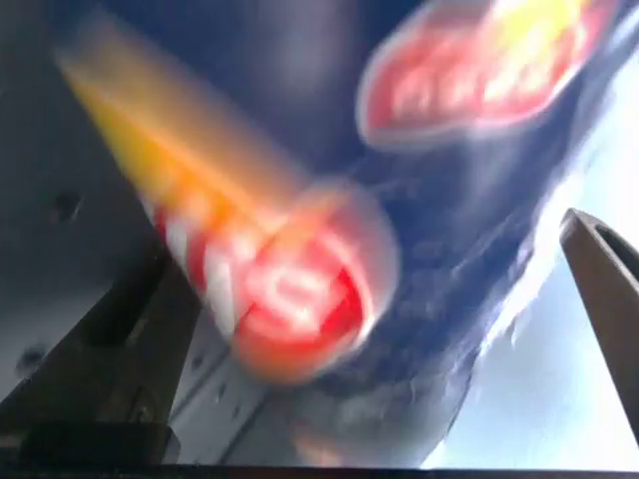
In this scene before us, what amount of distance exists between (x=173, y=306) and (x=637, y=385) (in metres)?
0.10

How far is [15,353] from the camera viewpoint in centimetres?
8.9

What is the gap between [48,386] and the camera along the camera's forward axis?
7.4cm

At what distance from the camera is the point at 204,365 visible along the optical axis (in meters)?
0.14

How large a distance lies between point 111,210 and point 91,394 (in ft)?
0.12

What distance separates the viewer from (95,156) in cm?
8.5

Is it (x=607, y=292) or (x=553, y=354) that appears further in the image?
(x=553, y=354)

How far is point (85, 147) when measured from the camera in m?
0.08

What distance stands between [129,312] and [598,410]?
0.20 meters

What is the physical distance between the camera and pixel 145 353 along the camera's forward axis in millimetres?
86

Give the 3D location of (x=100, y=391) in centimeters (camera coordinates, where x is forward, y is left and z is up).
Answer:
(7.3, 3.5, -2.5)

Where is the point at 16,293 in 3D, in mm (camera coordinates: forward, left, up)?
(84, 55, -10)

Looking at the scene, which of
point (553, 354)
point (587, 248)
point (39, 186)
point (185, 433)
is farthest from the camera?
point (553, 354)

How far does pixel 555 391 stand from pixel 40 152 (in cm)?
20.8

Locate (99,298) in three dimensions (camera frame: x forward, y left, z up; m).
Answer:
(0.099, 0.048, -0.013)

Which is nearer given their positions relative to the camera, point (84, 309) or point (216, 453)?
point (84, 309)

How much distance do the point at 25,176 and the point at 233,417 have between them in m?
0.13

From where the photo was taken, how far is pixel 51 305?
0.09 metres

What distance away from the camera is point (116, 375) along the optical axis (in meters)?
0.08

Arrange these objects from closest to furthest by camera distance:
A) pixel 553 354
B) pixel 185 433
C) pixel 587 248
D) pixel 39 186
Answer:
pixel 39 186, pixel 587 248, pixel 185 433, pixel 553 354

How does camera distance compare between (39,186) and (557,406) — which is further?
(557,406)

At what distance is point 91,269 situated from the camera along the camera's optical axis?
0.311ft

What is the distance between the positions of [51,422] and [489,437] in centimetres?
16.9
